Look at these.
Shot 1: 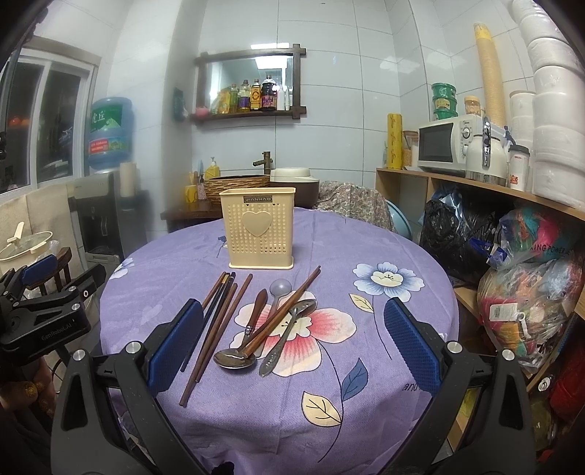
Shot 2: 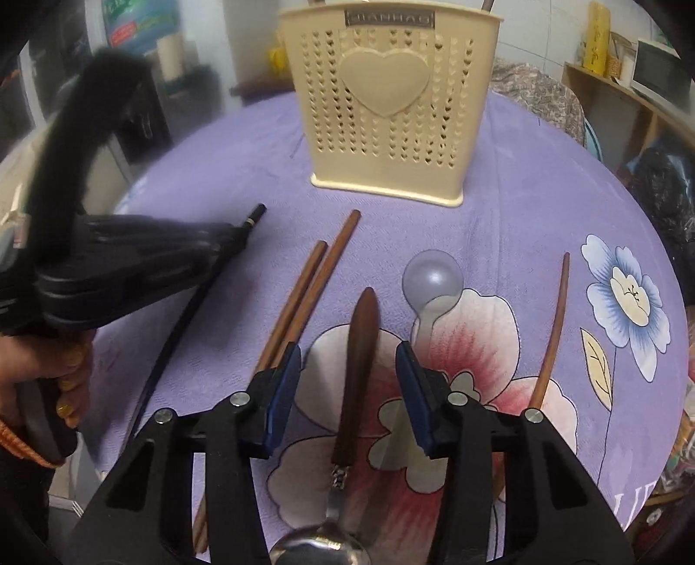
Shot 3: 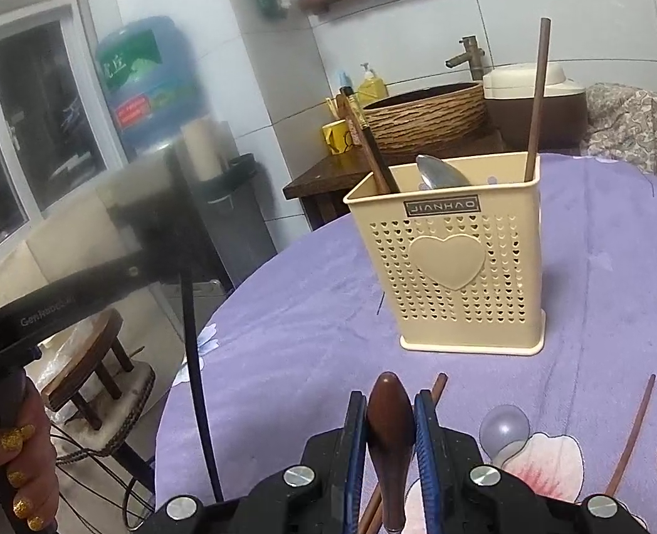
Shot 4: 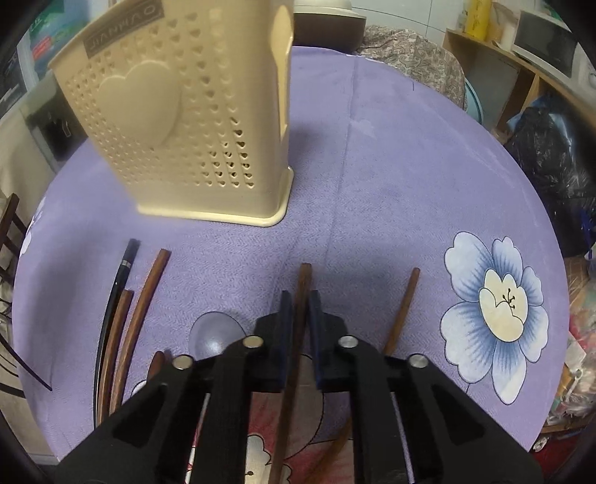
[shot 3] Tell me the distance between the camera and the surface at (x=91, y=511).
Close to 37 in.

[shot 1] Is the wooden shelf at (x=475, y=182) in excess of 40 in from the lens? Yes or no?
no

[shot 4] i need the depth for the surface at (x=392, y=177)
7 in from the camera.

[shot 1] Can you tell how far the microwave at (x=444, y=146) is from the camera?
About 31 in from the camera.

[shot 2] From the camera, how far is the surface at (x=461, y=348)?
The camera is 5 in from the surface at (x=461, y=348).

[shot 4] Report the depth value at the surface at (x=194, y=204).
Its depth is about 6 in.

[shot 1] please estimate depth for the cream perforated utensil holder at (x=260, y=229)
I'd say 17 in.

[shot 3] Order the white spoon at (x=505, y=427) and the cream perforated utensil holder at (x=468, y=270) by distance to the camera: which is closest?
It looks like the white spoon is nearer.

